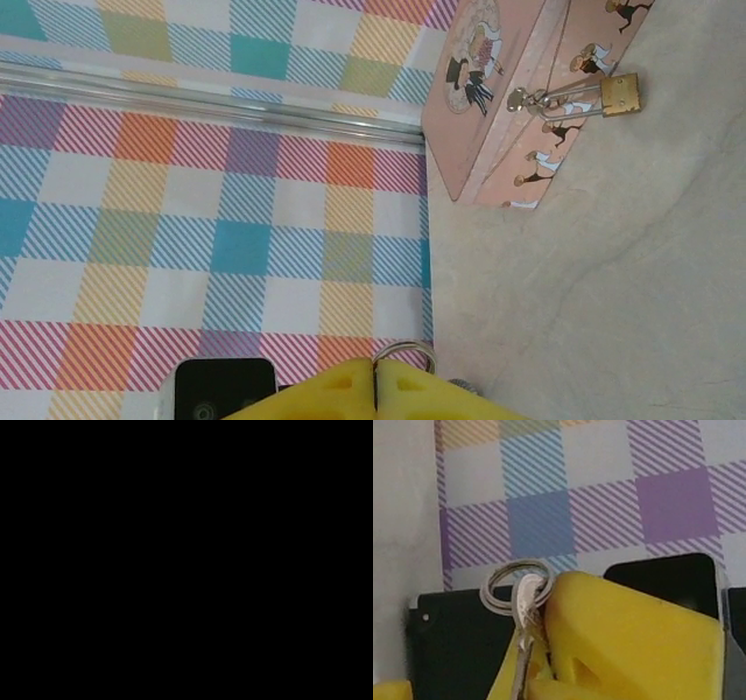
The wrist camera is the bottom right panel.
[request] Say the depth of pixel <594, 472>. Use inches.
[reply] 29.2 in
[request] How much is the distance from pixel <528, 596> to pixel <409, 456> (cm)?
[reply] 56.6 cm
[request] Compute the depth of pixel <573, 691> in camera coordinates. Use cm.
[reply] 8.7 cm
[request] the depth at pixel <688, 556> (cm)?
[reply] 20.7 cm
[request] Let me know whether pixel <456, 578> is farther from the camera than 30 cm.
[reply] yes
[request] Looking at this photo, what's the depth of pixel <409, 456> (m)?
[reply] 0.629 m
